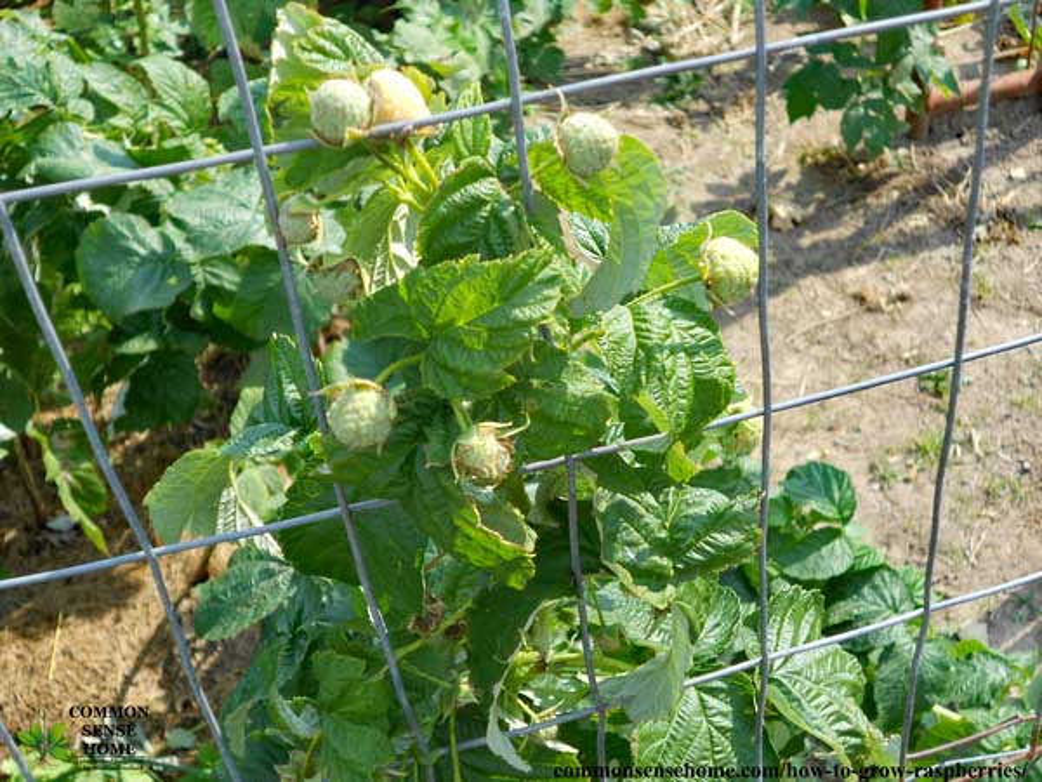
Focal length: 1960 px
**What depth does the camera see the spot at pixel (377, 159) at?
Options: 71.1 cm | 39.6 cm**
71.1 cm

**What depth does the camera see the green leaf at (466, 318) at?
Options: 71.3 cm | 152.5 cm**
71.3 cm

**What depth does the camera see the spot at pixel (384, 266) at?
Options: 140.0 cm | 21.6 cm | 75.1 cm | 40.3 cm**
75.1 cm

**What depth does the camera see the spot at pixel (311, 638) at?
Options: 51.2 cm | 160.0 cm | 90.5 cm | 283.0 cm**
90.5 cm

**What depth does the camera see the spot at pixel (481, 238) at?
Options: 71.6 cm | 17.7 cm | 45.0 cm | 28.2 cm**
71.6 cm

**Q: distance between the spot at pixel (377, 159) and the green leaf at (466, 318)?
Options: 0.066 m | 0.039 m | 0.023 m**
0.066 m

